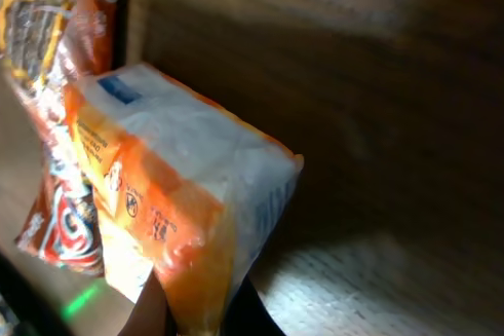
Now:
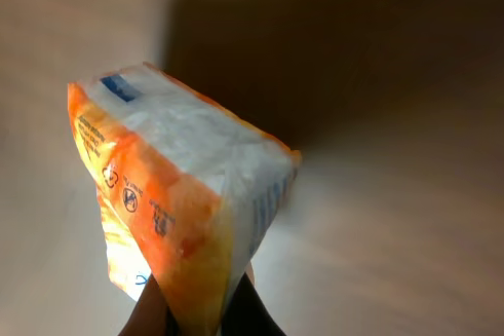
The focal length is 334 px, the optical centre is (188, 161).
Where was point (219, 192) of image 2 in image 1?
moved
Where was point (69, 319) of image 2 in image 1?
out of view
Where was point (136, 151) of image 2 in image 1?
moved
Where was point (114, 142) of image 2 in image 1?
moved
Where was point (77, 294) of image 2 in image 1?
out of view
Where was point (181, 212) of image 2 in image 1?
moved
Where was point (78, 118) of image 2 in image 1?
moved
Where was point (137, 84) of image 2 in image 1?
moved
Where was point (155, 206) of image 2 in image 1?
moved
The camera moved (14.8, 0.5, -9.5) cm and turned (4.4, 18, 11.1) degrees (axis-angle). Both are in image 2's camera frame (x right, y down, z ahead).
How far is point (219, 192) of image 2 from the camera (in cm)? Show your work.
In image 1: it moved, so can't triangulate
Estimated depth ≈ 5.2 cm
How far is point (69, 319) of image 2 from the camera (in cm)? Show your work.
In image 1: out of view, so can't triangulate
Estimated depth ≈ 20.0 cm
